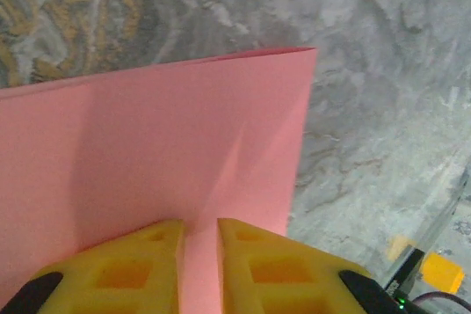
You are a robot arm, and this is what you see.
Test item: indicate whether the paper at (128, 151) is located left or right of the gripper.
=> left
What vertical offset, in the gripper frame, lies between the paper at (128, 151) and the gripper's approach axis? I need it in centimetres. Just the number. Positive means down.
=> -3.1
